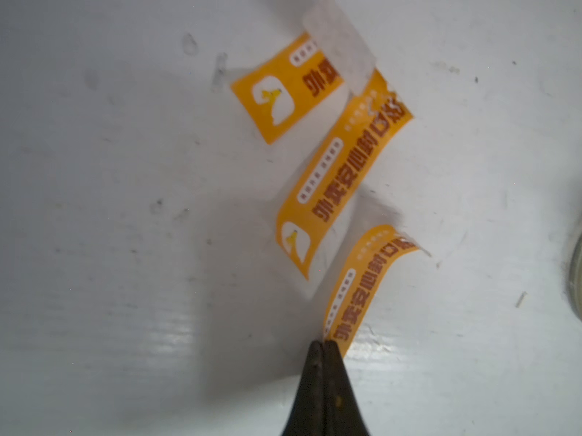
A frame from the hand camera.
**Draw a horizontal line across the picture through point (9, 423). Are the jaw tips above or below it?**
above

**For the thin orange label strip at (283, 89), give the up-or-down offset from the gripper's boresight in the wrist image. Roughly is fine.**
up by 9 centimeters

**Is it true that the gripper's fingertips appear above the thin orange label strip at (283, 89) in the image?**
no

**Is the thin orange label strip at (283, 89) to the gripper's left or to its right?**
left

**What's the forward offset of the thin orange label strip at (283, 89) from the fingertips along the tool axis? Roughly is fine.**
3 centimeters

